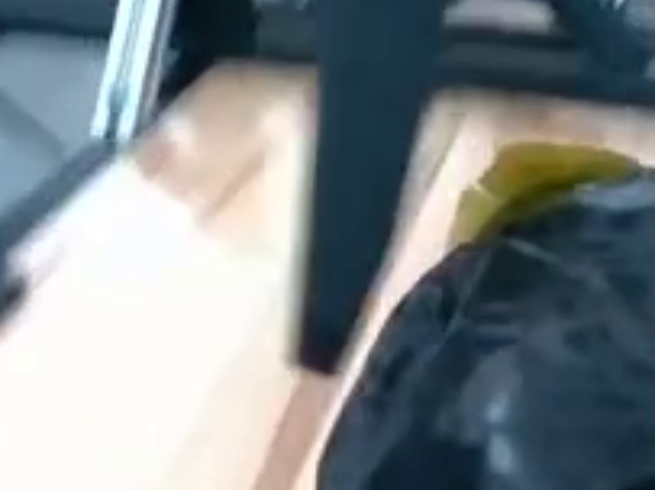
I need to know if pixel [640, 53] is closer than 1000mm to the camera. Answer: yes
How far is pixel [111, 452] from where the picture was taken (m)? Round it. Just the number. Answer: 0.33
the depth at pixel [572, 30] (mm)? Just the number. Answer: 556
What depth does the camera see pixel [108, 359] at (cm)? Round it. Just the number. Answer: 37
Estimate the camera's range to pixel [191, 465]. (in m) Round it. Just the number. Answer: 0.32
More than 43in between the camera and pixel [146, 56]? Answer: no
